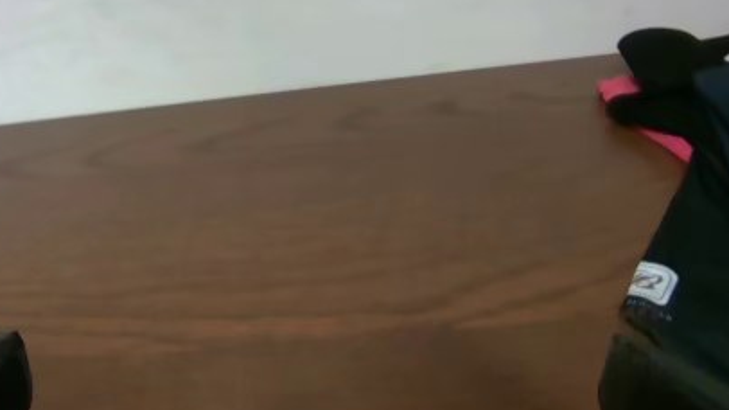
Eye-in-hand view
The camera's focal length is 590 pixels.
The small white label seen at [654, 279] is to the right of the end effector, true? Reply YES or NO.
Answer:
YES
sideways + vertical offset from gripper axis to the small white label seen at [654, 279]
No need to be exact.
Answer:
19 cm to the right; 12 cm down
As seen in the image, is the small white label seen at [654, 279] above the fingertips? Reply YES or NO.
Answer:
YES
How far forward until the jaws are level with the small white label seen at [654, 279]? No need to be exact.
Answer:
around 19 cm
